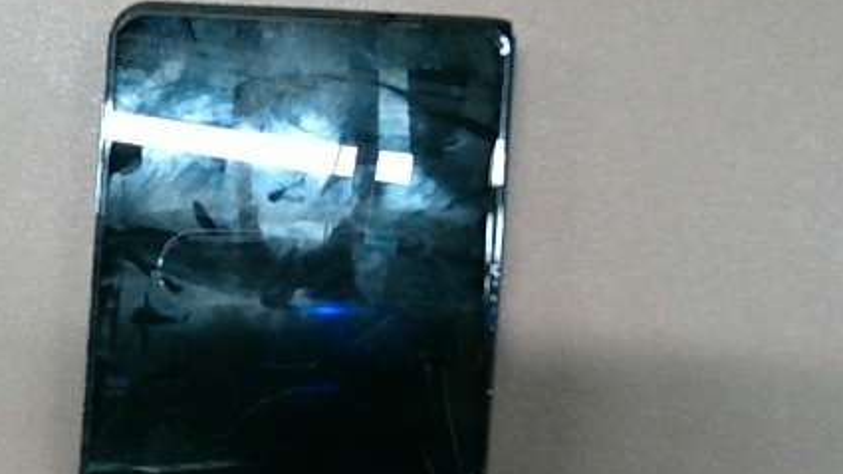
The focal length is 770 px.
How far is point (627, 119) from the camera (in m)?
0.142
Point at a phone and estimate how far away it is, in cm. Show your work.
Position in the image: (300, 185)
Endpoints: (90, 365), (488, 390)
Size in the image = sqrt((488 - 90)^2 + (390 - 365)^2) = 399 px
Physical size: about 7.1 cm
Distance from the camera = focal length * physical size / size in the image = 770 * 7.1 / 399 = 13.7 cm
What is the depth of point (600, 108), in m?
0.142
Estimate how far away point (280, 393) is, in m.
0.135
